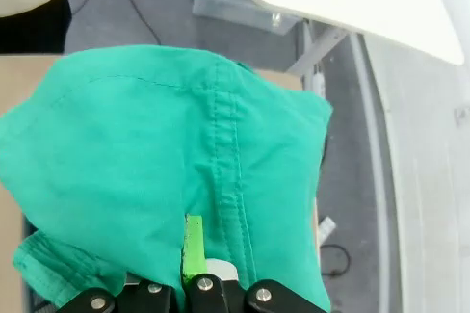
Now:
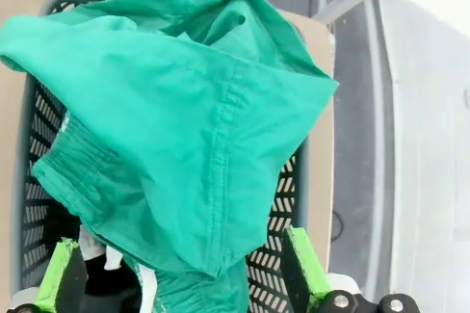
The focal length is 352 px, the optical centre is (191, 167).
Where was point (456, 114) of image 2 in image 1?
[449, 133]
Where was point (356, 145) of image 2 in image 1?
[355, 179]
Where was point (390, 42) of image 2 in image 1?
[378, 72]
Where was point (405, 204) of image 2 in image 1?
[410, 230]
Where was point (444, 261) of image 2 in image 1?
[453, 279]
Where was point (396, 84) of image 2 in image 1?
[388, 113]
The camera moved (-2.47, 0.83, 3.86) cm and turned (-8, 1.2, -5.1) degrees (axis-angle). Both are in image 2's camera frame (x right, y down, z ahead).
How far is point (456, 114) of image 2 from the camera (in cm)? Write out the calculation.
In image 1: (449, 133)
Lens distortion: too large to triangulate
Depth ≈ 110.8 cm
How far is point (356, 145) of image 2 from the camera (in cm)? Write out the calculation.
In image 1: (355, 179)
Lens distortion: too large to triangulate
Depth ≈ 149.0 cm
